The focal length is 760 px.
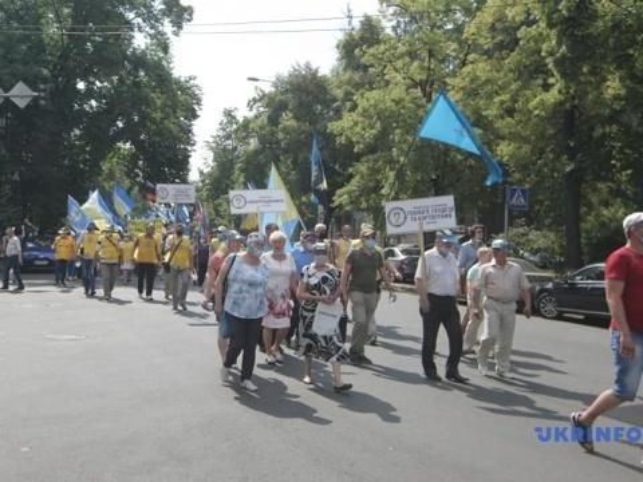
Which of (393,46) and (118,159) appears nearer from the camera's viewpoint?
(393,46)

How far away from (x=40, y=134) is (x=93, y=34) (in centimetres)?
571

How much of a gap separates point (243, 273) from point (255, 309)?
0.40m

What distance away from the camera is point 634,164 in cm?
2480

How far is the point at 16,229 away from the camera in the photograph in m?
33.5

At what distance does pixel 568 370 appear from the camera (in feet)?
32.8

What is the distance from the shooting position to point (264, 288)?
8.17 metres

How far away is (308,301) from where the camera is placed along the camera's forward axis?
330 inches

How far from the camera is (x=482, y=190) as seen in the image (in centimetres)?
3198

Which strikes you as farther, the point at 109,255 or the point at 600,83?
the point at 600,83

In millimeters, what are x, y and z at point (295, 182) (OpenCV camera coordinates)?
(-1734, -3852, 50158)

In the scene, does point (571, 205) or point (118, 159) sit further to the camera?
point (118, 159)

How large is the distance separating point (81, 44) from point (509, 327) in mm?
35575

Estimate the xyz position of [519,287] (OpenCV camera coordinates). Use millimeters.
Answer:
(2378, 557, 9243)

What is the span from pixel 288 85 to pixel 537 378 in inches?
1702

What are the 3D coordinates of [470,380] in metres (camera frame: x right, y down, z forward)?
(1.74, 1.63, 8.91)

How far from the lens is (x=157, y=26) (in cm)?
4231

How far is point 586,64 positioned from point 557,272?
9649 mm

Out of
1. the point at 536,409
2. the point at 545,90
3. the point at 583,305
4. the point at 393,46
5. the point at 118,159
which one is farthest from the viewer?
the point at 118,159

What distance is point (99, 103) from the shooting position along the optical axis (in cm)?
4095

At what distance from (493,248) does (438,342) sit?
3243 mm

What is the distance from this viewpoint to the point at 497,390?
845 cm

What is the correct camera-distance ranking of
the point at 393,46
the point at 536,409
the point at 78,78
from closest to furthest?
1. the point at 536,409
2. the point at 393,46
3. the point at 78,78
